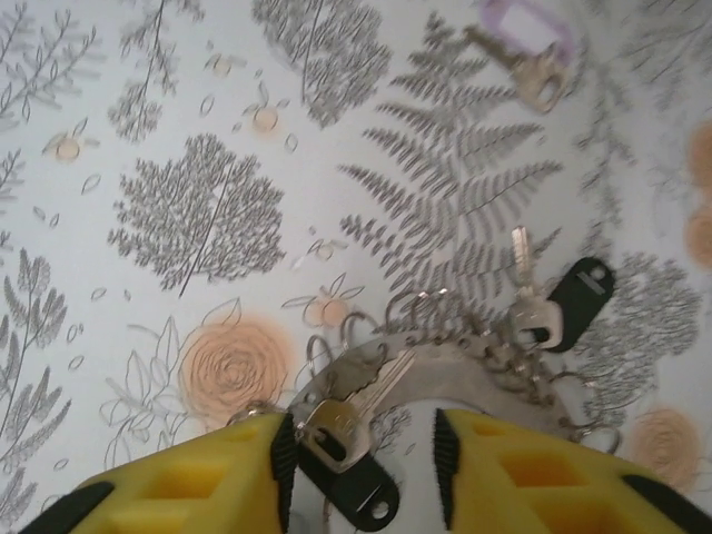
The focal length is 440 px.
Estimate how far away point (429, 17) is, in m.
0.189
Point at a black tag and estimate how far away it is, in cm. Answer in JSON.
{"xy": [584, 289], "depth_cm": 19.3}
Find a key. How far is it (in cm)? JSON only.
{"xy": [532, 312], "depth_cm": 18.8}
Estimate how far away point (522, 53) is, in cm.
19.6
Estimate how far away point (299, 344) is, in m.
0.168
